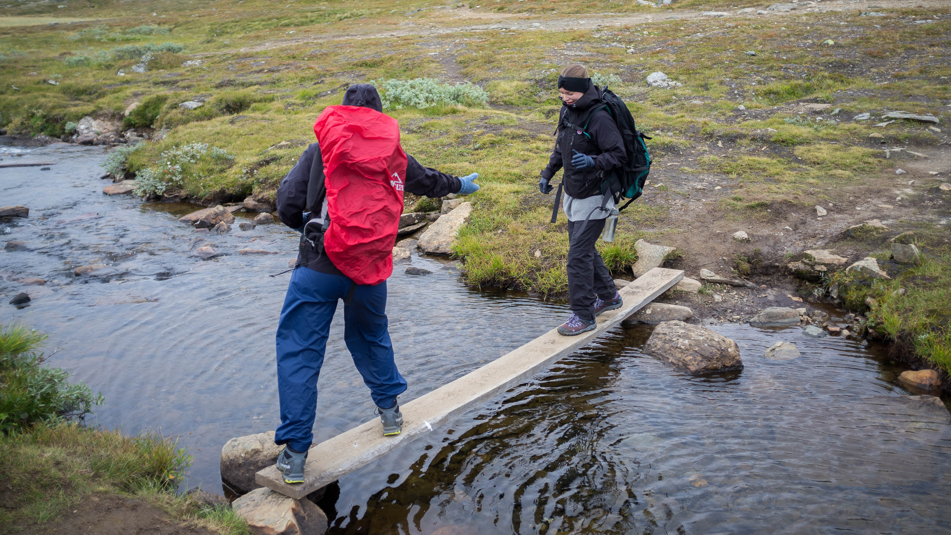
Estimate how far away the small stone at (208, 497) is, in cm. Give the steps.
Opposite edges: (188, 491), (228, 506)
Actual size ≈ 32.6 cm
Size in pixels = √((228 - 188)² + (506 - 491)²) = 43 px
Focal length ≈ 560 px
Distance from the camera = focal length · actual size / size in pixels = 560 · 32.6 / 43 = 424.6 cm
